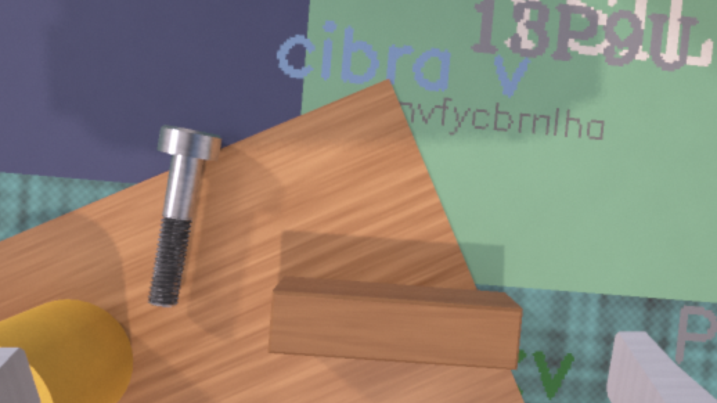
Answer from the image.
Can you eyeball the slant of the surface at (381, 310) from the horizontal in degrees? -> Roughly 0°
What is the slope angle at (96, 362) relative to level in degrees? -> Roughly 90°
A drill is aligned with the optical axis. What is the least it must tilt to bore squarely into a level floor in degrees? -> Roughly 3°
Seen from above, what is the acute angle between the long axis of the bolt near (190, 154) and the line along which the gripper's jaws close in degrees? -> Roughly 78°
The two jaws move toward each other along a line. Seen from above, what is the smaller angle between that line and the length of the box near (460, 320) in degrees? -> Roughly 6°
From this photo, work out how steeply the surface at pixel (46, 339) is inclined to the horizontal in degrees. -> Roughly 90°
